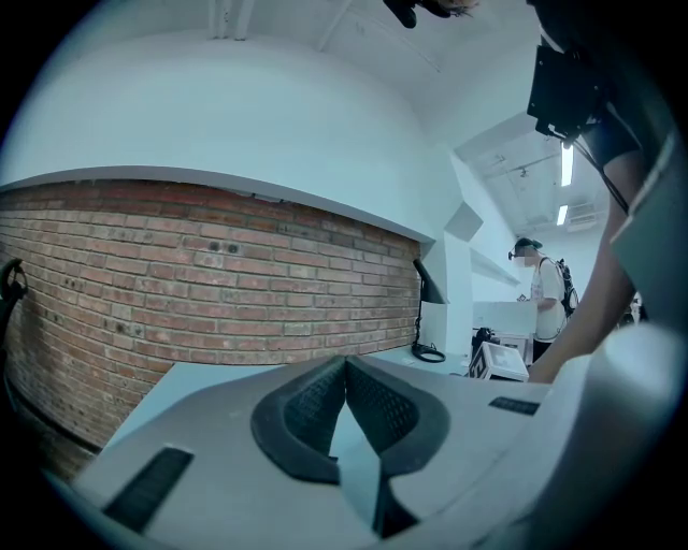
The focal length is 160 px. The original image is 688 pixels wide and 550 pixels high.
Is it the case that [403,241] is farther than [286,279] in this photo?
Yes

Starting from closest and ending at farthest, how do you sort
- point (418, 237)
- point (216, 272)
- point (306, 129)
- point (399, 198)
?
point (216, 272) → point (306, 129) → point (399, 198) → point (418, 237)

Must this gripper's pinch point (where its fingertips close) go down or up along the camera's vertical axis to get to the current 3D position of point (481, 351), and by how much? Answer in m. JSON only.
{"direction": "down", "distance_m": 0.068}

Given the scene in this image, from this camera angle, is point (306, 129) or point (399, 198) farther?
point (399, 198)

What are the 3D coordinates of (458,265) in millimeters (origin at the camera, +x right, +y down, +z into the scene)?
(764, -44, 945)

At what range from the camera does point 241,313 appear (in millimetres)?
533

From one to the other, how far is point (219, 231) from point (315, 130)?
61.2cm

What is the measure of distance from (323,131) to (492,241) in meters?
2.35

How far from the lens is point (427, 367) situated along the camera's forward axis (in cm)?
58.8

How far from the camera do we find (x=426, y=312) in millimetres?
954

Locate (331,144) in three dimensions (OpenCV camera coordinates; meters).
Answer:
(-0.054, -0.594, 0.636)

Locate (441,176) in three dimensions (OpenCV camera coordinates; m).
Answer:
(0.656, -0.644, 0.898)

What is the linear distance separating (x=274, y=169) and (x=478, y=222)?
1310 millimetres

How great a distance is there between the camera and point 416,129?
110.4 cm

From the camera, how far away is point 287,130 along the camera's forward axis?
53.8 cm

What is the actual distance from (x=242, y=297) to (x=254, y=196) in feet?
1.35

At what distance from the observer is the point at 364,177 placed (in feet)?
2.32

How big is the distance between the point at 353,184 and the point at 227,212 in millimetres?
538

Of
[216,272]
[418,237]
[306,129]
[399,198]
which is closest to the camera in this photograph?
[216,272]

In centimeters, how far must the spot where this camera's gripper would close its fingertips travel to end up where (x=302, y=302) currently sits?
57.3

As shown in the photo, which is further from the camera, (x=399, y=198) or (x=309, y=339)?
(x=399, y=198)

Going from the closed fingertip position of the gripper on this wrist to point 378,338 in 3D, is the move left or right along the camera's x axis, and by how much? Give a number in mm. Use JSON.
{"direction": "right", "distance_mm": 182}

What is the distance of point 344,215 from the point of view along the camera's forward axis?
0.73 metres

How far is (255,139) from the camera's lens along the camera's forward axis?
0.47 metres

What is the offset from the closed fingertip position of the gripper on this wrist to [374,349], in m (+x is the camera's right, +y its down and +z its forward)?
(0.157, 0.355, 0.688)

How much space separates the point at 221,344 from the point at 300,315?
0.32 m

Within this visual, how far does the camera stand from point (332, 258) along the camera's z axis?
2.417ft
